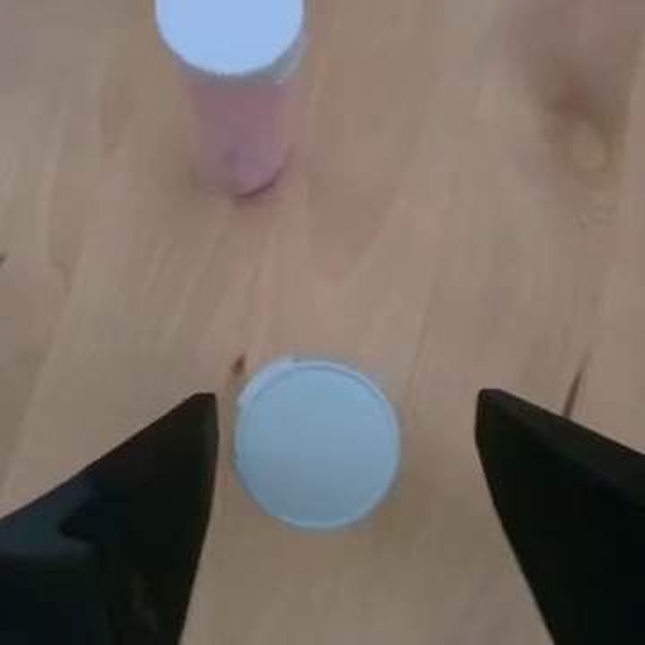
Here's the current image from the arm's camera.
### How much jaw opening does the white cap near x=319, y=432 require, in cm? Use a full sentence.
Side to side, the width of the white cap near x=319, y=432 is about 2.5 centimeters.

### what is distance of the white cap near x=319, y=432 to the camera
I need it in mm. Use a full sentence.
The estimated depth of the white cap near x=319, y=432 from the camera is 88 millimeters.

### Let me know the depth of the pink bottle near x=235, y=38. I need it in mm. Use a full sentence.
The pink bottle near x=235, y=38 appears at a camera distance of 95 millimeters.

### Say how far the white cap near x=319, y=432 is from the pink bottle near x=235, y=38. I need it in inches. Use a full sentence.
The segment joining the white cap near x=319, y=432 and the pink bottle near x=235, y=38 has a length of 2.6 inches.

